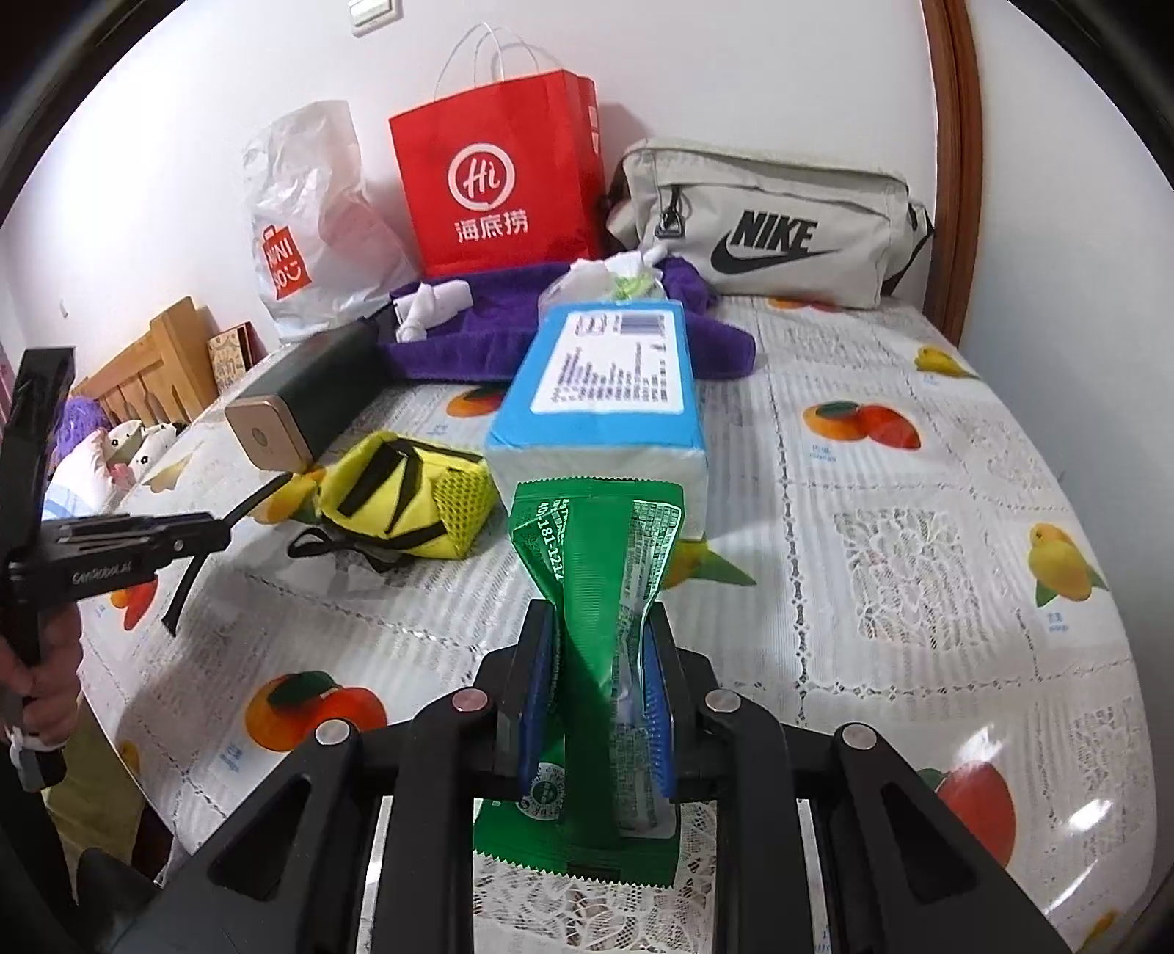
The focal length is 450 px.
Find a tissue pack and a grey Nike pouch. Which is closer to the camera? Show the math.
Tissue pack: pixel (601, 398), depth ~ 19.0 cm
Grey Nike pouch: pixel (764, 223), depth ~ 38.2 cm
Depths: 19.0 < 38.2
Closer: tissue pack
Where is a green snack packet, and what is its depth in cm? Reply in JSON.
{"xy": [593, 541], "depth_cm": 12.3}
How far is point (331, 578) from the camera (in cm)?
20.4
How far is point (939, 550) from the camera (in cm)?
17.7
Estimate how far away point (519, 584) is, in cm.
19.3
